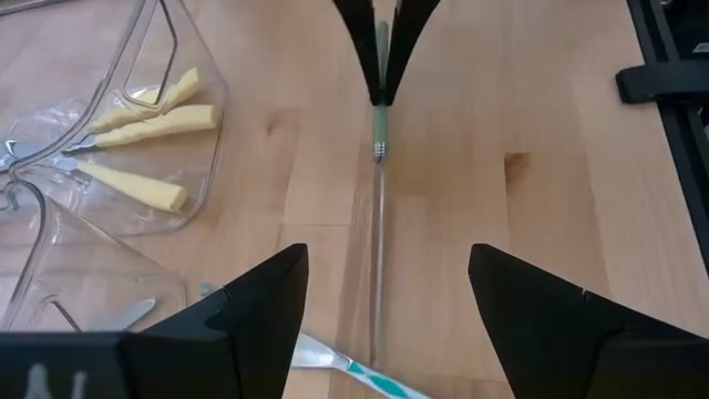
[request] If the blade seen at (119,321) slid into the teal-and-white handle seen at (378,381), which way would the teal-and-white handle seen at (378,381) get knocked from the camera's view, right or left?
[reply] right
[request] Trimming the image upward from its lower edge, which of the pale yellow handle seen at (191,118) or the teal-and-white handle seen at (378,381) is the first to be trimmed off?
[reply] the teal-and-white handle
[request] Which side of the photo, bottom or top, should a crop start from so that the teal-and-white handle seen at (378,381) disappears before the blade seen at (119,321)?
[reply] bottom
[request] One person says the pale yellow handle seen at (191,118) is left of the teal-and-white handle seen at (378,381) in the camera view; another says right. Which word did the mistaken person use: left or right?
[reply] right
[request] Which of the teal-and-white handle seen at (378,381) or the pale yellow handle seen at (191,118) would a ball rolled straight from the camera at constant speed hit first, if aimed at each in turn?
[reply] the teal-and-white handle
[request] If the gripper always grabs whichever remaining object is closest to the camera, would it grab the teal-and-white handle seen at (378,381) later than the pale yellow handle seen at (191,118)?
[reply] no
